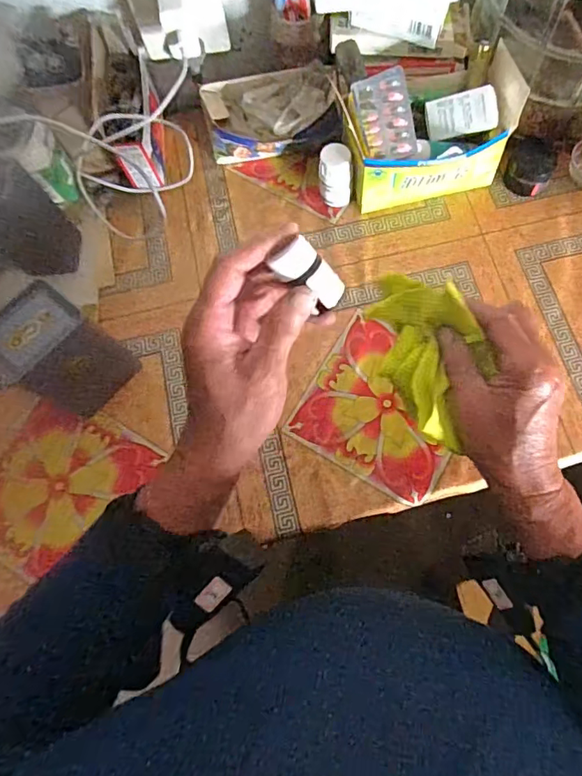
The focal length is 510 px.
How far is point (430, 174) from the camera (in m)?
0.501
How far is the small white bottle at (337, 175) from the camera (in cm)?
57.2
